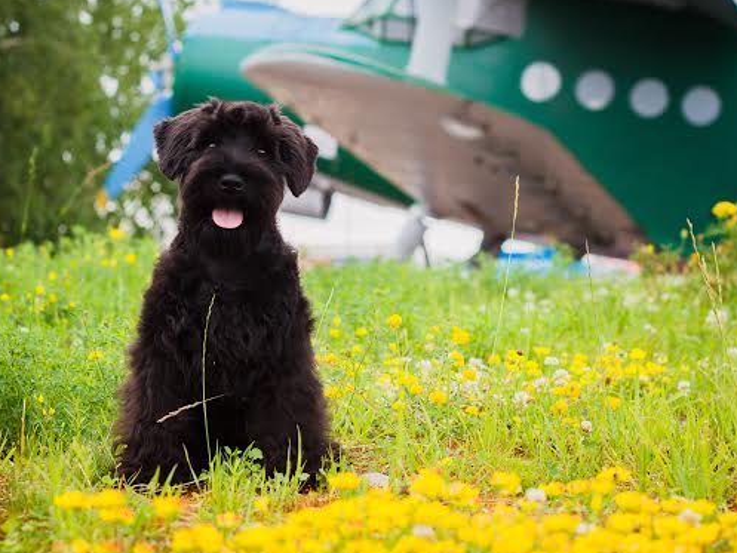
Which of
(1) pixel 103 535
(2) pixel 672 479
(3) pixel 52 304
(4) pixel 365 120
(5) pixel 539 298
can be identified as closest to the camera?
(1) pixel 103 535

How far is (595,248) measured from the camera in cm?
1115

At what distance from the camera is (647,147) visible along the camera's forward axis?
9.87m

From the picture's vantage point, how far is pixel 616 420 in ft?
12.7

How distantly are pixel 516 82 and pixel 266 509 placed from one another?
317 inches

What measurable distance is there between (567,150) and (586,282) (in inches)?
89.4

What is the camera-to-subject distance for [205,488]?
3329 millimetres

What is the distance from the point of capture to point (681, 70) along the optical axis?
31.5ft

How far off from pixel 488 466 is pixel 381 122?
6354mm

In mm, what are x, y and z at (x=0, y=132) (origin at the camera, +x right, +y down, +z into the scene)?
(-4984, -1951, 14575)

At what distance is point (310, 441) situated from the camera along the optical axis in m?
3.46

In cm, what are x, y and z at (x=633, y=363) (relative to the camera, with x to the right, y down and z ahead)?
(109, 36, 439)

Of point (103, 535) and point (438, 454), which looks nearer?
point (103, 535)

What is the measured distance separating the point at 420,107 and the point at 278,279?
19.1 feet

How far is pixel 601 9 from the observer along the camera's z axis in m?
9.81

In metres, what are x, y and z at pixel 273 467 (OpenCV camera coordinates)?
(-0.30, 0.60, 3.38)

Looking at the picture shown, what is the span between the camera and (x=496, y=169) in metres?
10.2

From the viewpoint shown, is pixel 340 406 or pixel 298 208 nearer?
pixel 340 406

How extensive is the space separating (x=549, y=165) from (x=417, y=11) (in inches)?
95.2

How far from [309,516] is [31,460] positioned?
4.28 feet

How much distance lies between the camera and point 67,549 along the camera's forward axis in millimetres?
2506

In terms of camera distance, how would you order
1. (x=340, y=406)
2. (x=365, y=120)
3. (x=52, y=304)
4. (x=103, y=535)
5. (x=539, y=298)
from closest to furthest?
(x=103, y=535) < (x=340, y=406) < (x=52, y=304) < (x=539, y=298) < (x=365, y=120)

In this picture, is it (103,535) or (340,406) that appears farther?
(340,406)
